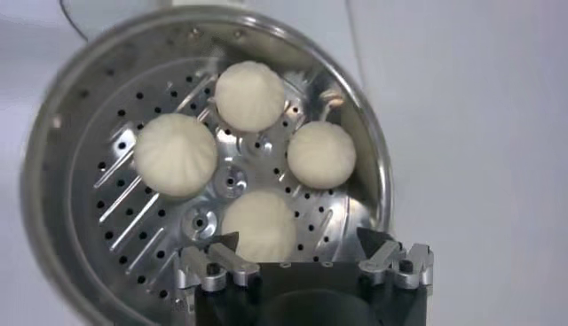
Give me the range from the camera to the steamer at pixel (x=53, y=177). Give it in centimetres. 21.7cm
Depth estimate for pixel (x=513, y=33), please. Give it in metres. 0.411m
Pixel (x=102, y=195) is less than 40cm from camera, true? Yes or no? Yes
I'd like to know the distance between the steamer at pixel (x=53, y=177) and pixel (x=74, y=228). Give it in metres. 0.046m
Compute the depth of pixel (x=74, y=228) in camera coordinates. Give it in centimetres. 23.4cm
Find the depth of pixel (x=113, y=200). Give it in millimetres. 259mm
